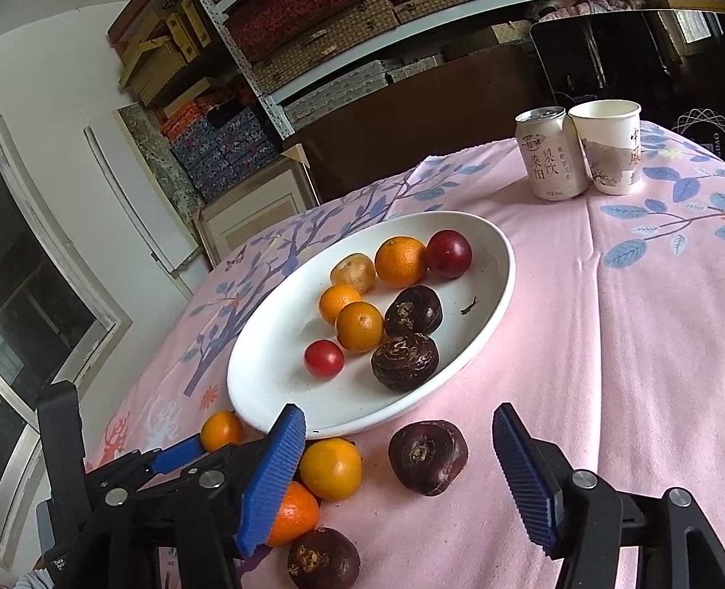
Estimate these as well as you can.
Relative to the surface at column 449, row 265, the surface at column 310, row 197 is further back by 966 millimeters.
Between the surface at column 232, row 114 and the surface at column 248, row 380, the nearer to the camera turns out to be the surface at column 248, row 380.
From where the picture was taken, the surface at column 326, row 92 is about 1104 millimeters away.
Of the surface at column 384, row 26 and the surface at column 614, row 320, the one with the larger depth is the surface at column 384, row 26.
